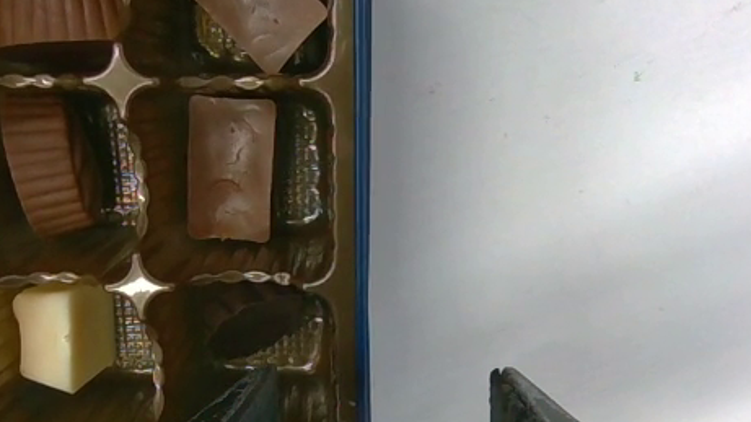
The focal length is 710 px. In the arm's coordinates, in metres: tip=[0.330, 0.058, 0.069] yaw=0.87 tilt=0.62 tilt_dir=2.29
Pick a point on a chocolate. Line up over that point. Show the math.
Chocolate: at (228, 121)
Where the gripper would land: (382, 377)
Offset right in the image ≈ -0.032 m
Offset up in the image ≈ 0.052 m
Image right, in the arm's axes = (cos(yaw), sin(yaw)) = (cos(0.87), sin(0.87)) = (0.645, 0.764)
Image up, in the arm's axes = (-sin(yaw), cos(yaw)) = (-0.764, 0.645)
Move = offset right * image right + offset up * image up = -0.032 * (0.645, 0.764) + 0.052 * (-0.764, 0.645) = (-0.060, 0.009) m
New position = tip + move = (0.330, 0.058) + (-0.060, 0.009) = (0.270, 0.067) m
Distance to move = sqrt((-0.060)^2 + 0.009^2) = 0.061 m
Lined up before the move (within 0.02 m)? 0.061 >= 0.02, so no
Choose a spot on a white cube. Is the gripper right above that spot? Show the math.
White cube: at (65, 312)
Where the gripper would land: (382, 377)
Offset right in the image ≈ -0.075 m
Offset up in the image ≈ 0.008 m
Image right, in the arm's axes = (cos(yaw), sin(yaw)) = (cos(0.87), sin(0.87)) = (0.645, 0.764)
Image up, in the arm's axes = (-sin(yaw), cos(yaw)) = (-0.764, 0.645)
Move = offset right * image right + offset up * image up = -0.075 * (0.645, 0.764) + 0.008 * (-0.764, 0.645) = (-0.054, -0.052) m
New position = tip + move = (0.330, 0.058) + (-0.054, -0.052) = (0.276, 0.006) m
Distance to move = sqrt((-0.054)^2 + (-0.052)^2) = 0.075 m
Lined up (within 0.02 m)? 0.075 >= 0.02, so no
